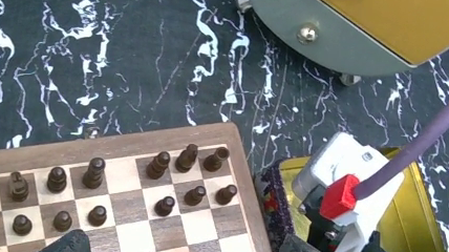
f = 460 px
how much to nudge the hand left or right for the gold tin located at column 425, row 236
A: 255 millimeters to the right B: 255 millimeters to the left
Answer: A
fingertips to the gold tin located at column 425, row 236, forward component along the approach axis only?
A: 388 millimeters B: 188 millimeters C: 797 millimeters
Answer: B
